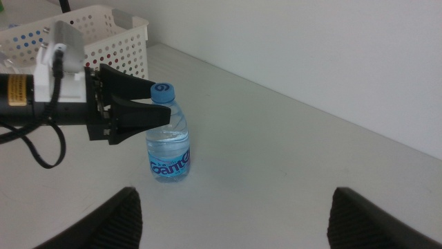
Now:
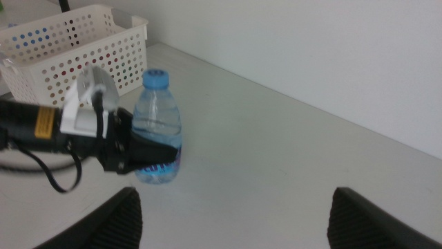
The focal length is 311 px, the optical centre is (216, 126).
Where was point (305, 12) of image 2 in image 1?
[305, 12]
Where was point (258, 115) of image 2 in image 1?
[258, 115]
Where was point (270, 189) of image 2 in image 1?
[270, 190]
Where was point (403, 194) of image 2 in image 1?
[403, 194]
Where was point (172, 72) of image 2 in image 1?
[172, 73]
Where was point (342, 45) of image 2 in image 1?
[342, 46]
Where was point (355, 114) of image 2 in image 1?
[355, 115]
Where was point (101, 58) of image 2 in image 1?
[101, 59]
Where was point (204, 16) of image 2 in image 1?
[205, 16]
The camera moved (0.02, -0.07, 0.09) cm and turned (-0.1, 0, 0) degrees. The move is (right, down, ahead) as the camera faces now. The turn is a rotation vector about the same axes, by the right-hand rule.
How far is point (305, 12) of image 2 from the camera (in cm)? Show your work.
In image 1: (305, 12)
Lens distortion: small
Without the rotation = (305, 12) rotated by (0.1, 0, 0) degrees = (305, 11)
Shift in y = 11 − 12 = -1 px, too small to triangulate
Depth ≈ 59.2 cm
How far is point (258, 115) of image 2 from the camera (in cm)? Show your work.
In image 1: (258, 115)
Lens distortion: small
Without the rotation = (258, 115) rotated by (0.1, 0, 0) degrees = (258, 114)
Shift in y = 114 − 115 = -1 px, too small to triangulate
Depth ≈ 66.5 cm
